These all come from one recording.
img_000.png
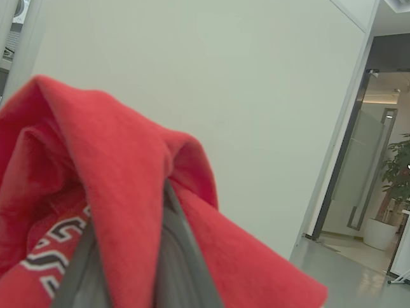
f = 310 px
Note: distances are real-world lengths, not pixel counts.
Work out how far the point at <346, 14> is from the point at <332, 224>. Roughly 385.9 centimeters
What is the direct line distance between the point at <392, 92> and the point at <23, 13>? Roughly 491.8 centimeters
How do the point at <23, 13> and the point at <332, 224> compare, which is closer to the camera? The point at <23, 13>
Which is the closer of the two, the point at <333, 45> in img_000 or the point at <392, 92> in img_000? The point at <333, 45> in img_000
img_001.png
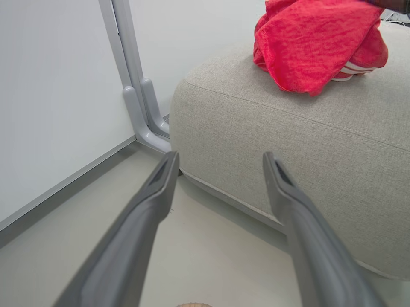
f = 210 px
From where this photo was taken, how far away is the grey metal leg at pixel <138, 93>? Roughly 64.1 centimeters
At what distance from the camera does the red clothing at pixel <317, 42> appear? Roughly 27.5 centimeters
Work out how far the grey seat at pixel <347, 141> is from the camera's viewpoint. Roughly 27.1 centimeters
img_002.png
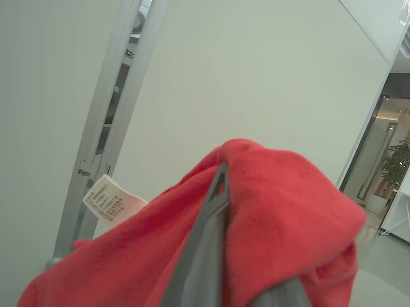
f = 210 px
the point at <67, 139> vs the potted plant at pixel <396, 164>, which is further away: The potted plant at pixel <396, 164>
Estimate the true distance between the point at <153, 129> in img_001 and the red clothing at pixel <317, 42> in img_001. Roughly 56.2 centimeters
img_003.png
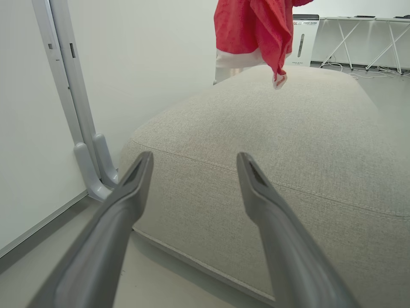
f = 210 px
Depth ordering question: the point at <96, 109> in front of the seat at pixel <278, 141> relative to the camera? No
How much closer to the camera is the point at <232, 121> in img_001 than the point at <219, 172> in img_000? 50.3 centimeters
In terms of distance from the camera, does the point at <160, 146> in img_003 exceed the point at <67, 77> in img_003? No
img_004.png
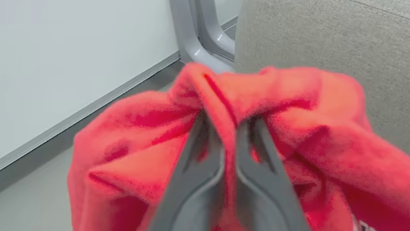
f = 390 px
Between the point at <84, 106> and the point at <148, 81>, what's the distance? Roughly 15.8 centimeters
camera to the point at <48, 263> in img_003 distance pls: Roughly 50.4 centimeters
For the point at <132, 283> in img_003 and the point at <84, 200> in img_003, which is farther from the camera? The point at <84, 200> in img_003
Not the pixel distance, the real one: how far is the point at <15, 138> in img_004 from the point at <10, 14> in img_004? Roughly 20.8 centimeters
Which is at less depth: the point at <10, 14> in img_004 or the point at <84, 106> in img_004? The point at <10, 14> in img_004
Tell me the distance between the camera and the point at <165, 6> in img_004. Roughly 73.8 centimeters
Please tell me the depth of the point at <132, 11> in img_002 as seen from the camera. Roughly 47.1 centimeters
